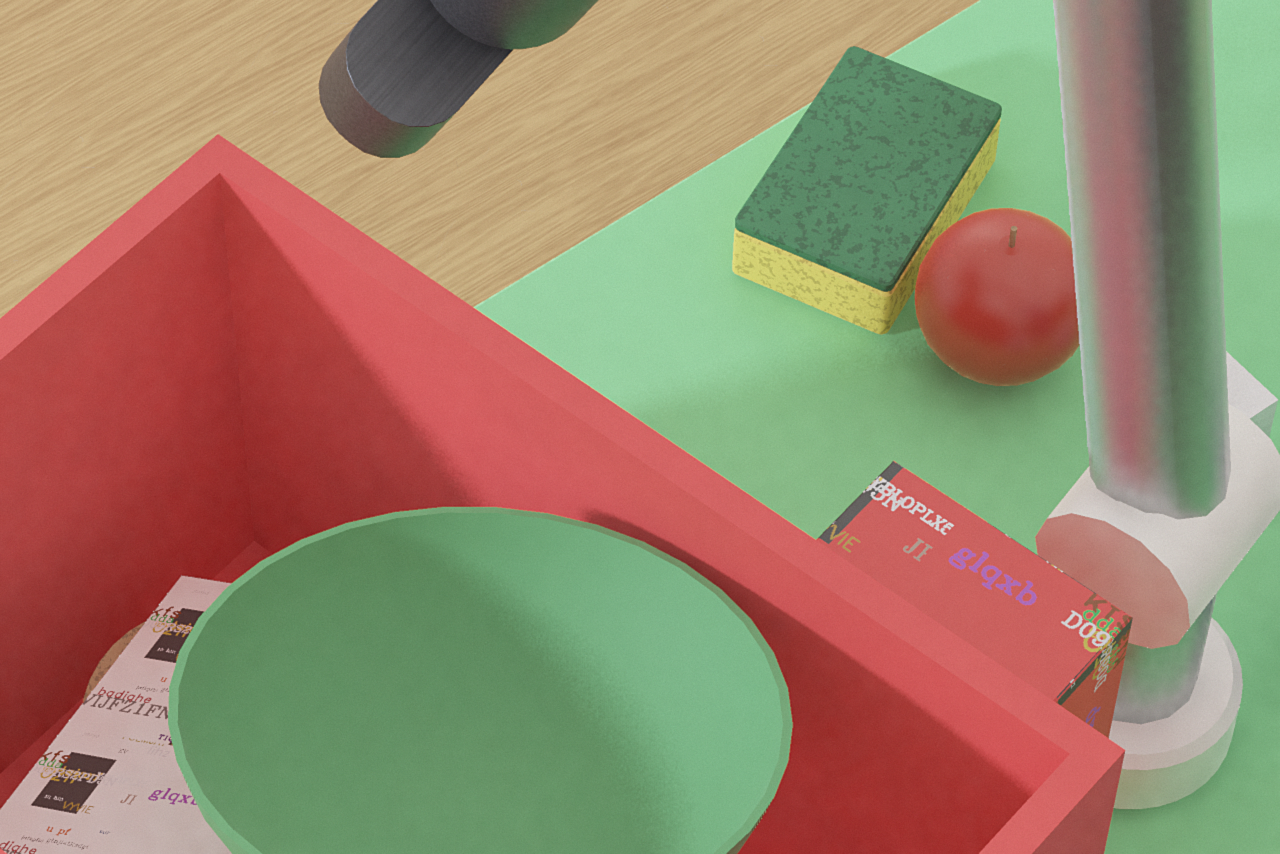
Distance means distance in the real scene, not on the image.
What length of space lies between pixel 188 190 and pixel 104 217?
42.57 inches

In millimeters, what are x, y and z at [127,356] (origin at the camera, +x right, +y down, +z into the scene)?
(-175, -24, 1464)

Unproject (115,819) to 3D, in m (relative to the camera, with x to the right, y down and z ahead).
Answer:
(-0.172, 0.129, 1.408)

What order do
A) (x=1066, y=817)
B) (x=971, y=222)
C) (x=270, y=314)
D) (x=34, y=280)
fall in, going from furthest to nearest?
(x=34, y=280), (x=971, y=222), (x=270, y=314), (x=1066, y=817)

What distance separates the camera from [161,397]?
1.50 metres

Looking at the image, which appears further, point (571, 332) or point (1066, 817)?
point (571, 332)

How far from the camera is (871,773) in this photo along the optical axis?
4.623ft

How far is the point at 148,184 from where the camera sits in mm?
2524

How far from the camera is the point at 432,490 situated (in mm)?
1492

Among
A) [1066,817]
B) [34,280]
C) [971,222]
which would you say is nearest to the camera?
[1066,817]

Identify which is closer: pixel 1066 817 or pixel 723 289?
pixel 1066 817

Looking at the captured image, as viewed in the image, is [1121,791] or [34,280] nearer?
[1121,791]

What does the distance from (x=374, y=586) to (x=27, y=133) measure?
3.939 feet

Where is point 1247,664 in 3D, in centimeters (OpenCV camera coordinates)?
(22.7, 8.9, 159.9)

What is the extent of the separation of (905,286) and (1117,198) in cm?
35.1

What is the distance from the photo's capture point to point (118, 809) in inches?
55.59

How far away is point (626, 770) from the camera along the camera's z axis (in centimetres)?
137.8

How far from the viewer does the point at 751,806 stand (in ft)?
4.34

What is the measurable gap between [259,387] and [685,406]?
20.4 centimetres

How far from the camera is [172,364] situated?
4.896 feet

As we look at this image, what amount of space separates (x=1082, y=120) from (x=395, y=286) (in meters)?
0.24

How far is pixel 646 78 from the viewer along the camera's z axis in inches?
101.60

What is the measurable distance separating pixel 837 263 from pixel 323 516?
237 mm
